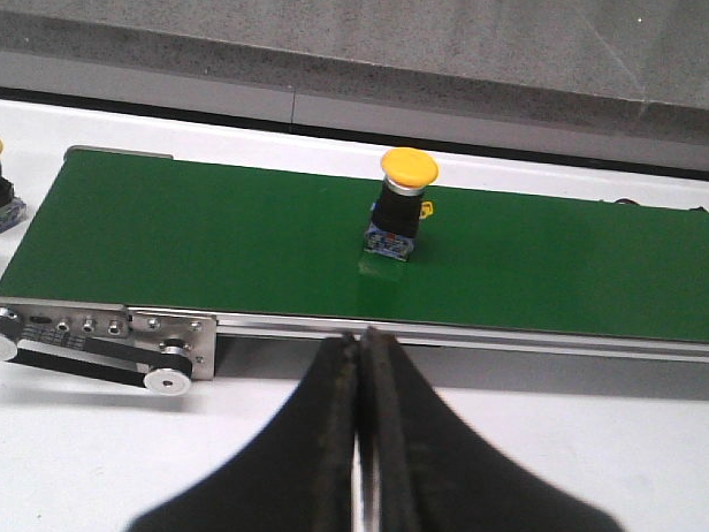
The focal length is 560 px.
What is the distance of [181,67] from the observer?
556mm

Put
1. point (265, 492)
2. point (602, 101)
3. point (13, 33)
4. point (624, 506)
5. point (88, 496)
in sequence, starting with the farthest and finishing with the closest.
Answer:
1. point (602, 101)
2. point (13, 33)
3. point (624, 506)
4. point (88, 496)
5. point (265, 492)

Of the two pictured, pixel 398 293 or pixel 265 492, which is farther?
pixel 398 293

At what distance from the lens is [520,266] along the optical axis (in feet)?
1.373

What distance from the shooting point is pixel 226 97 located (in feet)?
1.927

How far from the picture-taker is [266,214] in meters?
0.416

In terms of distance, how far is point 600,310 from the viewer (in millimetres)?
399

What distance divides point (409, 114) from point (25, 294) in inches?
16.27

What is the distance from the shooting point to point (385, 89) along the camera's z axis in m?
0.576

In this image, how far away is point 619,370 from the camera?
456mm

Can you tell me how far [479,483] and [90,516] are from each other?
322 mm

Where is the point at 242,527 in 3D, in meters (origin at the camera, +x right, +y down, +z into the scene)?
(-0.011, 0.027, 0.059)

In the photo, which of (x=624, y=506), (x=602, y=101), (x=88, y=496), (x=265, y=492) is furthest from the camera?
(x=602, y=101)

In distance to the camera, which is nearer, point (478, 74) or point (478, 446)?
point (478, 446)

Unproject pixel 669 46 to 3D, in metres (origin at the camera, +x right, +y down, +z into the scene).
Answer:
(0.407, -0.284, 0.725)

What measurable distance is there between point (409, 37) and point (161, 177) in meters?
0.334

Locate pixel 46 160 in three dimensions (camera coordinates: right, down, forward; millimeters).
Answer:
(-283, -97, 520)

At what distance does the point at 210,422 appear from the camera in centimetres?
37.2

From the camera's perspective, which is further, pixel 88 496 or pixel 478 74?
pixel 478 74

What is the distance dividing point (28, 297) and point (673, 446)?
1.444ft

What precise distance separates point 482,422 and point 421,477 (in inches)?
14.06

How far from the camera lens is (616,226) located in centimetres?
47.1

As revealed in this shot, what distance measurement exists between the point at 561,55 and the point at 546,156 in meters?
0.115
